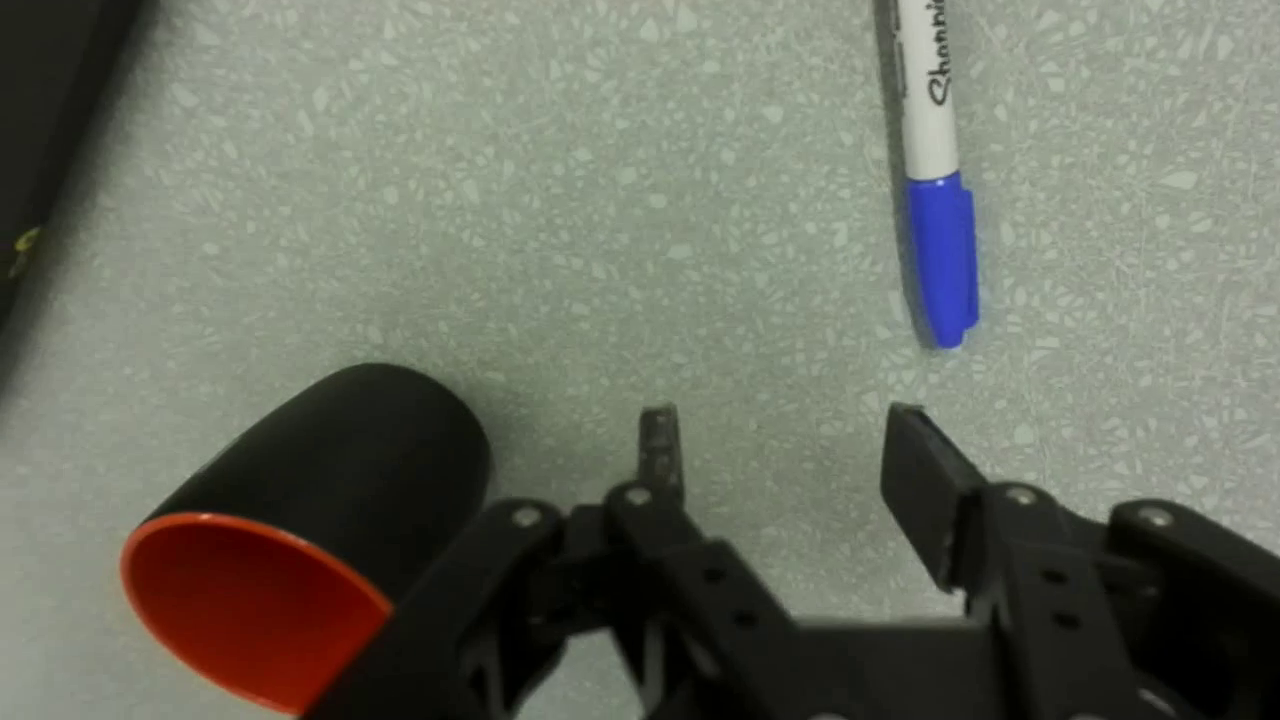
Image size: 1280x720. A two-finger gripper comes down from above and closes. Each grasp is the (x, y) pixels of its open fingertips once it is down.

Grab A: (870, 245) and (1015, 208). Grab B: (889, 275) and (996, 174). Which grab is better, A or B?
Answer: A

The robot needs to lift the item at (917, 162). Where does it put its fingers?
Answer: [[869, 260], [1019, 233]]

